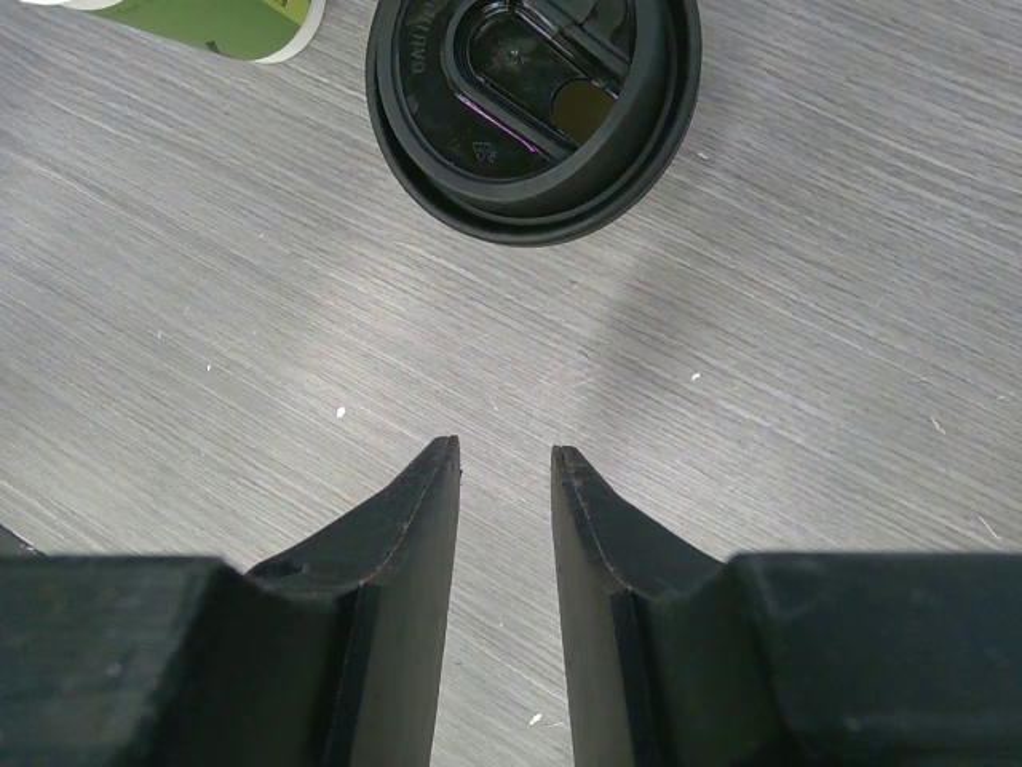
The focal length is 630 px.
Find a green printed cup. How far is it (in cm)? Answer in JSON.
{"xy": [249, 31], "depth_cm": 25.1}
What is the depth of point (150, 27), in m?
0.23
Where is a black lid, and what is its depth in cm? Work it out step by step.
Location: (530, 119)
Endpoints: (372, 122), (687, 122)
Size in the image = 687 − 372 = 315 px
True size ≈ 8.4 cm
Distance from the camera = focal length × true size / size in the image = 630 × 8.4 / 315 = 16.8 cm
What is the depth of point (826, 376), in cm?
25.5
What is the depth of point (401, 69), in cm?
15.9
